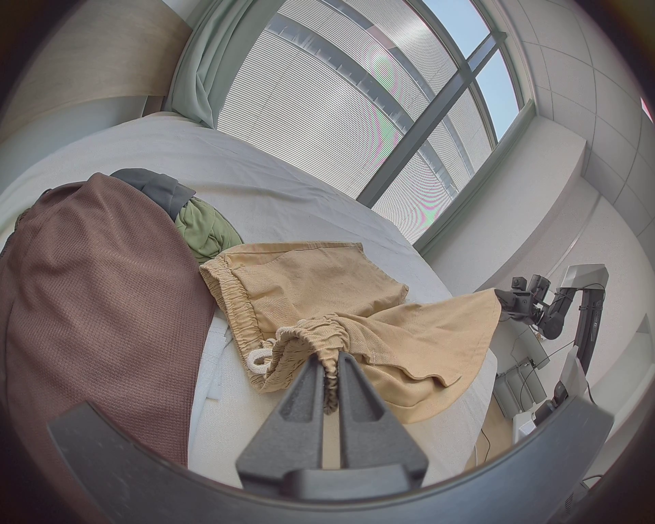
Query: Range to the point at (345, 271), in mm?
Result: About 406 mm
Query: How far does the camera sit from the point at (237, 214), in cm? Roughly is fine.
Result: About 33 cm
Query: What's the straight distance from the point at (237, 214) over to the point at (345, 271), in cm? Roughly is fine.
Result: About 27 cm
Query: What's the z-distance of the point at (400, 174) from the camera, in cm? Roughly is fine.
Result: About 137 cm
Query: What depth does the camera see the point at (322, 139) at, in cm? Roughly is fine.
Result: About 105 cm
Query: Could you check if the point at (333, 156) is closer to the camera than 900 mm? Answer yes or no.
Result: No
